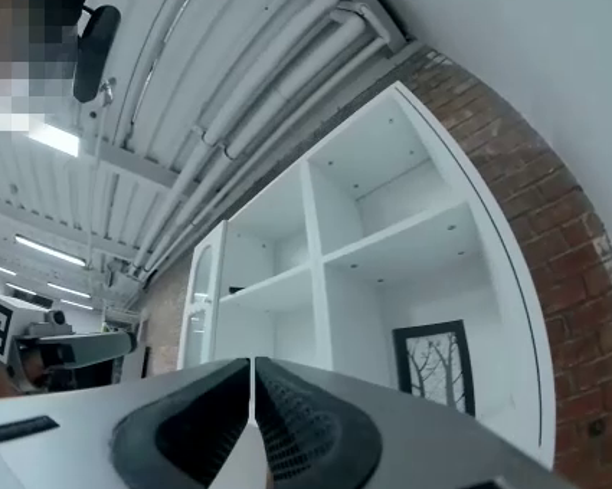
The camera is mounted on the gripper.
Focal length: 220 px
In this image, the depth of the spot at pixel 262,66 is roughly 83.0 centimetres.
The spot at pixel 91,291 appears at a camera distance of 286.8 centimetres.
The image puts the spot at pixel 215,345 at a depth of 58.2 centimetres.
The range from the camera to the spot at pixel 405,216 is 61.0 centimetres.
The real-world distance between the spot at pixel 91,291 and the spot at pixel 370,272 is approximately 497.2 centimetres.
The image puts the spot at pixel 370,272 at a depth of 46.7 centimetres.
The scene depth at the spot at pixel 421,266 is 46.2 centimetres.
